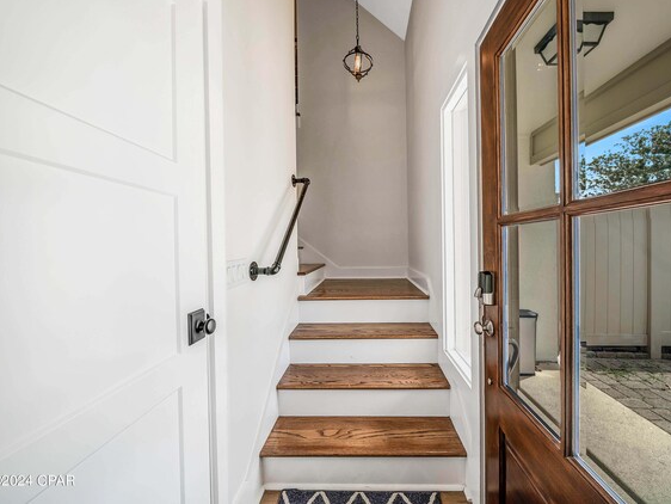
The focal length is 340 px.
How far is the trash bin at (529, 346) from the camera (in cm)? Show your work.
Endpoints: (528, 309), (526, 376)
Actual size ≈ 19.0 cm
Apparent size = √((528 − 526)² + (376 − 309)²) = 67 px
Depth = focal length × actual size / apparent size = 340 × 19.0 / 67 = 96.4 cm
